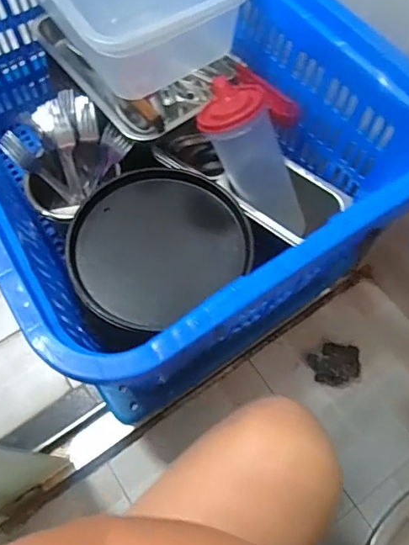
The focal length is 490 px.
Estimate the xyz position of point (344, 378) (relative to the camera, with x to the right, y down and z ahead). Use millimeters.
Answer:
(246, 185, 880)

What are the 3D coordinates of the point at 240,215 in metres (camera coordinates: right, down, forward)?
(0.047, -0.076, 0.652)

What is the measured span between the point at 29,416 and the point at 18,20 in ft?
2.146

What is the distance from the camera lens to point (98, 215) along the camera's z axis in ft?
2.108

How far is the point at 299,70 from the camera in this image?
61.7 centimetres

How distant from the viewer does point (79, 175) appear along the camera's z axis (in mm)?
743

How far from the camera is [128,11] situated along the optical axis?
0.568 metres

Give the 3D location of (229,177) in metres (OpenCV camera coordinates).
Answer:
(0.033, -0.130, 0.663)

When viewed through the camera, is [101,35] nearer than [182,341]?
No

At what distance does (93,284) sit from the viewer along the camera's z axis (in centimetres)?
60.3

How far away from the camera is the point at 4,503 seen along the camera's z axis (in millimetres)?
719

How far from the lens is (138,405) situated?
71.1 cm

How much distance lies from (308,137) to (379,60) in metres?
0.150

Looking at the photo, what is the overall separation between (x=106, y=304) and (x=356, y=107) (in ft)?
1.250

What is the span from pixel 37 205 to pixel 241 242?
31.5 cm

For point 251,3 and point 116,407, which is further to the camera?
point 116,407

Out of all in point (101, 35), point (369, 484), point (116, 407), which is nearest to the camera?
point (101, 35)

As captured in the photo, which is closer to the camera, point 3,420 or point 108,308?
point 108,308

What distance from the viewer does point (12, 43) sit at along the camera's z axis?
77.4 centimetres

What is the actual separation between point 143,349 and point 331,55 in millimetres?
409

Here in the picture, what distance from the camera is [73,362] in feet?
1.252

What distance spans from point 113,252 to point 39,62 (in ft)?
1.440

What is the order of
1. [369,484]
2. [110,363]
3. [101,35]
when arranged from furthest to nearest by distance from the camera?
1. [369,484]
2. [101,35]
3. [110,363]
